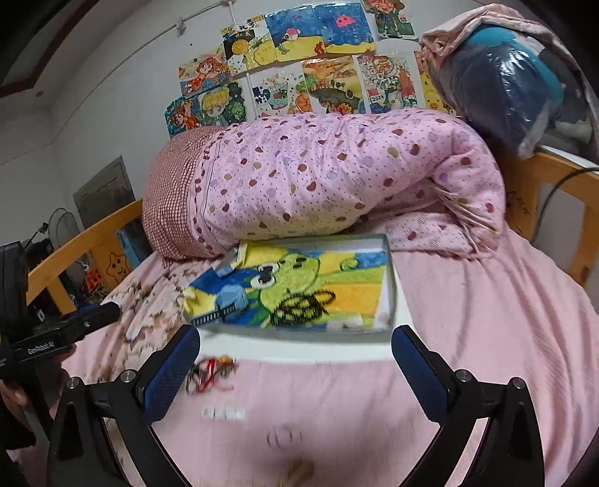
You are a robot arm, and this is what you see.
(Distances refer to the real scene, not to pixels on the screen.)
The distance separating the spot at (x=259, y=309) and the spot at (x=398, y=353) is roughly 317 millimeters.
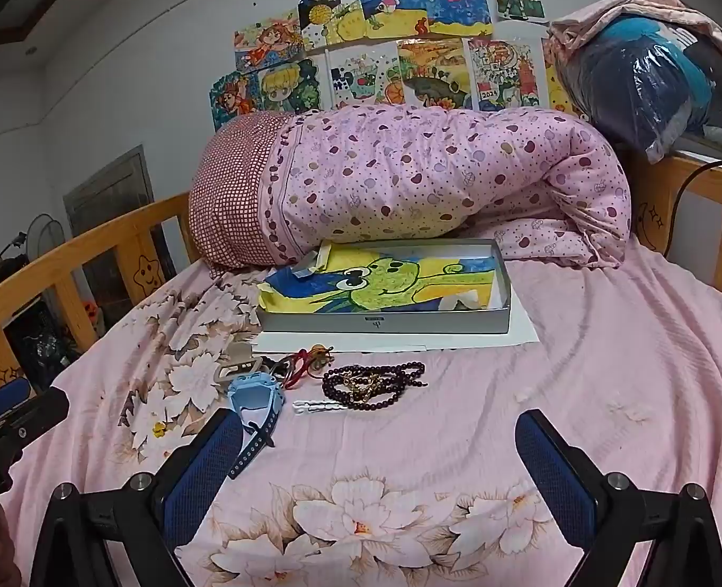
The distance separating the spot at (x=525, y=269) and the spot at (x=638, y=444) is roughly 369 millimeters.
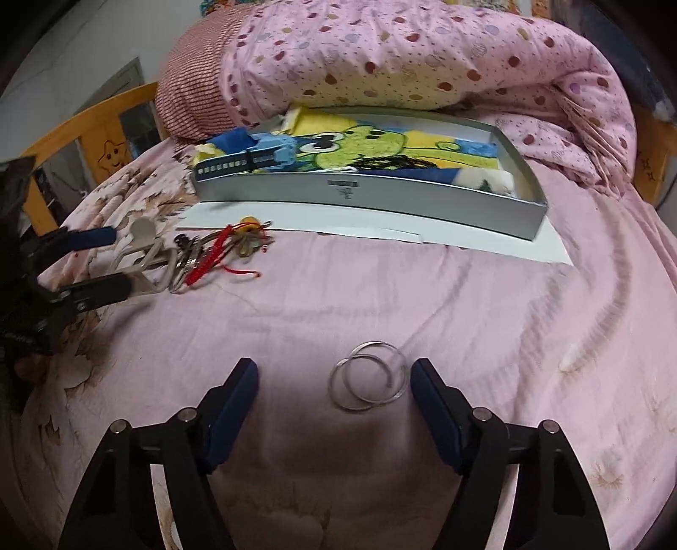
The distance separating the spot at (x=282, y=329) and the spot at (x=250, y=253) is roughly 74 millimeters.
